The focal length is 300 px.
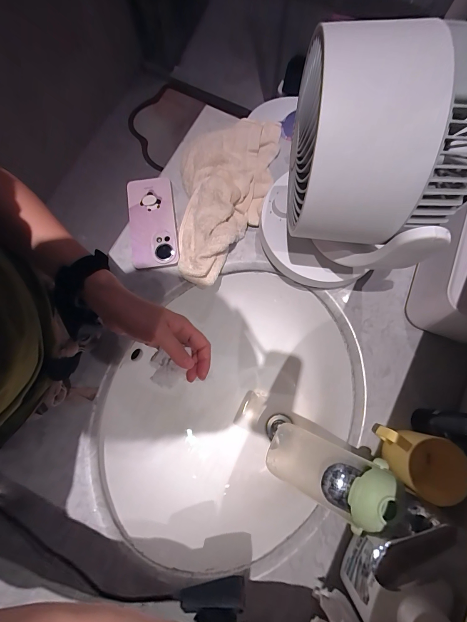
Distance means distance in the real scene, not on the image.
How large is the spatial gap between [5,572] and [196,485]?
11.03 inches

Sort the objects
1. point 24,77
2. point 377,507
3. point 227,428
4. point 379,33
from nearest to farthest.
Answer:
point 379,33, point 377,507, point 227,428, point 24,77

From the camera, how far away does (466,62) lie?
8.94 inches

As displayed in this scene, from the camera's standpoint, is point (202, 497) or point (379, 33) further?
point (202, 497)

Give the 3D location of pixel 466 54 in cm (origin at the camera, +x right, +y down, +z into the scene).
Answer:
(17.8, -19.6, 22.9)

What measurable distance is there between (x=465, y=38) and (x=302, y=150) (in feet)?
0.45

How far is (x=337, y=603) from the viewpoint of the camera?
0.36 meters

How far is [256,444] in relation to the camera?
0.58 m

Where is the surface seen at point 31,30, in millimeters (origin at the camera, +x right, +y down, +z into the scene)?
(-920, -1278, 1367)

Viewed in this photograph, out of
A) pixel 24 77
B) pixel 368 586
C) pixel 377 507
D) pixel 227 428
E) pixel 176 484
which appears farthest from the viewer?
pixel 24 77

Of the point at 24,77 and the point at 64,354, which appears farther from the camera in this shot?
the point at 24,77

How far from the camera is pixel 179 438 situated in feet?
1.86

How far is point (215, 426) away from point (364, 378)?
29.5cm

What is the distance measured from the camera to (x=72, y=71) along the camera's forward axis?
55.77 inches

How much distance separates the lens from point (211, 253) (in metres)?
0.47

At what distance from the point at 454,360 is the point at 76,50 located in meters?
1.86

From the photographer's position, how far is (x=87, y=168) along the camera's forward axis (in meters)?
1.66

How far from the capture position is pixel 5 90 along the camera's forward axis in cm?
151.8

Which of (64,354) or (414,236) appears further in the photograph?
(64,354)

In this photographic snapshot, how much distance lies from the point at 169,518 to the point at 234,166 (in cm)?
59.3

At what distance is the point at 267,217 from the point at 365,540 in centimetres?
46.7

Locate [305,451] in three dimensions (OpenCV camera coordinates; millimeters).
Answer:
(91, 179, 382)

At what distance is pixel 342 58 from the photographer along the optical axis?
0.984 feet
